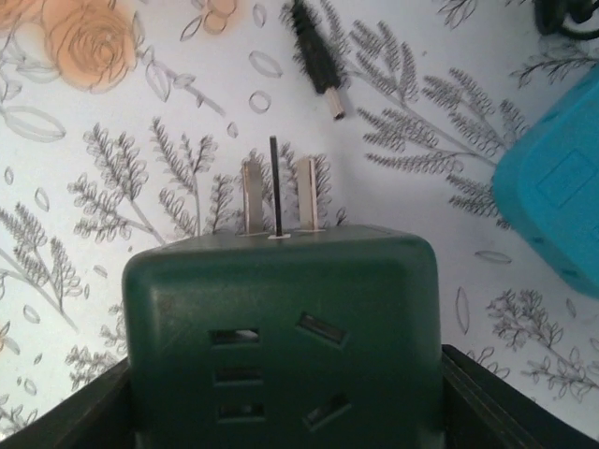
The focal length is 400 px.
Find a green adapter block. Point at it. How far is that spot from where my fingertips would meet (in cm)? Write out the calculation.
Where the fingertips would meet: pixel (297, 371), depth ~ 9.5 cm
Green adapter block: pixel (285, 339), depth ~ 7.4 cm
Ahead = object depth - fingertip depth = 7.4 - 9.5 = -2.1 cm
Right of the fingertips ~ -0.2 cm
Down from the fingertips ~ -1.3 cm
Straight-line distance = sqrt(ahead**2 + right**2 + down**2) = sqrt((-2.1)**2 + (-0.2)**2 + (-1.3)**2) = 2.5 cm
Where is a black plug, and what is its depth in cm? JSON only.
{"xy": [318, 61], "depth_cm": 11.8}
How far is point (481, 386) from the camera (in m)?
0.071
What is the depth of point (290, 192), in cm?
12.3
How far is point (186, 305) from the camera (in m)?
0.074
